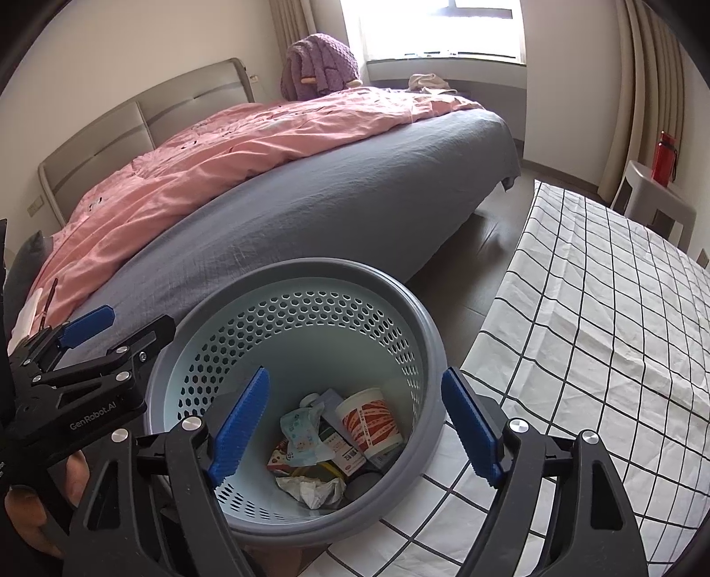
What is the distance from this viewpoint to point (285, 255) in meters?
0.361

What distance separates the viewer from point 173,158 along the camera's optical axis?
807 millimetres

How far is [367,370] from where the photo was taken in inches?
13.45

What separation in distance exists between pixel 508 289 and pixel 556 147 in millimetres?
1796

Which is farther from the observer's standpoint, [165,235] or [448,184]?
[448,184]

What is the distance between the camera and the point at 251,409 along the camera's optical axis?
0.304 feet

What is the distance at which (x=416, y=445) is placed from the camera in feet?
0.439

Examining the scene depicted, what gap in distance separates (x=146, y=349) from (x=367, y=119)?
612 mm

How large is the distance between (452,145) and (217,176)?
1.730 feet

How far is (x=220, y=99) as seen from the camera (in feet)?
5.303

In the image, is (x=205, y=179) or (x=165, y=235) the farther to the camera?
(x=205, y=179)

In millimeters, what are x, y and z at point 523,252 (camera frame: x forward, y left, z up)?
(249, -178, 40)

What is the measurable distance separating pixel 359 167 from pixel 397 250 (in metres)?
0.173

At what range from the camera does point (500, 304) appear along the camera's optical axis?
0.695ft

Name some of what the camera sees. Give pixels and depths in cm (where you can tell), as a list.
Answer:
- black-checked white cloth (615, 311)
- red bottle (665, 157)
- red-and-white paper cup (369, 421): 30.6 cm

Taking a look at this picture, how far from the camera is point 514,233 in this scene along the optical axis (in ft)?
3.387

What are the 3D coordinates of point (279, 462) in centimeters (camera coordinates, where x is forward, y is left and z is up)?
(31.5, 10.6, -23.9)

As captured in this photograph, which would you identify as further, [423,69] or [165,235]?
[423,69]
